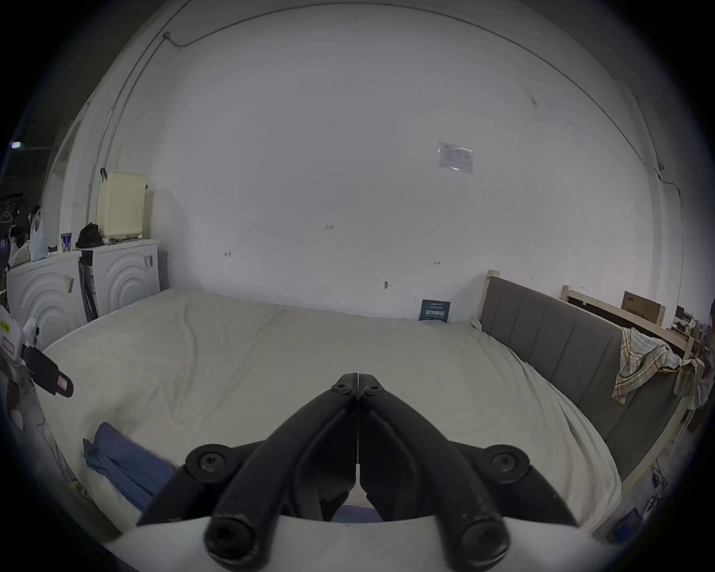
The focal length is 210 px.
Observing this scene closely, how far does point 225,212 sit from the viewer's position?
43.16 inches

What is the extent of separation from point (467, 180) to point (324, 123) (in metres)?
0.888

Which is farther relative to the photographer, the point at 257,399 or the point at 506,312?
the point at 506,312

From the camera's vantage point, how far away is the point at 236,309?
96.6 cm

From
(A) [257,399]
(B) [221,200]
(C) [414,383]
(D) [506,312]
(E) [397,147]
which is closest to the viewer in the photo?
(A) [257,399]

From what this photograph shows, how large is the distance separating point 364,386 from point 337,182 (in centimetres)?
114.1

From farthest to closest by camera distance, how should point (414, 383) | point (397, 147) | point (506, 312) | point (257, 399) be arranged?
point (397, 147) > point (506, 312) > point (414, 383) > point (257, 399)

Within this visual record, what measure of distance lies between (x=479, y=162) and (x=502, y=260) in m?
0.615

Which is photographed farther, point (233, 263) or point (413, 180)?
point (233, 263)

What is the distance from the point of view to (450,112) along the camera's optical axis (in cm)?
92.4

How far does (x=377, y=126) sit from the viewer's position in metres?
0.970

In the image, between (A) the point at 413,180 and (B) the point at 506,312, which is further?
(A) the point at 413,180

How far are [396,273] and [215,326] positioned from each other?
0.934m

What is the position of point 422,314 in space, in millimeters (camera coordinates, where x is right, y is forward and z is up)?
(382, 1194, -162)

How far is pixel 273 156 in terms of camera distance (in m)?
1.021

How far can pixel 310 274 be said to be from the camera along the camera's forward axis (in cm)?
116.2

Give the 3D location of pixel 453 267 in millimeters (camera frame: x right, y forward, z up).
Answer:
(553, 1134, 108)

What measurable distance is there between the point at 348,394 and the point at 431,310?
1.188 m

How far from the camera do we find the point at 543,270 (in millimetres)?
1110

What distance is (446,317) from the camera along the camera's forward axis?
1.195 metres

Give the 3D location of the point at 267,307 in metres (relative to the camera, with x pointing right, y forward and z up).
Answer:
(-0.483, 1.067, -0.113)

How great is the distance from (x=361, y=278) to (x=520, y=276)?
1.053m

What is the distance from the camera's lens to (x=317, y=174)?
104.5 cm
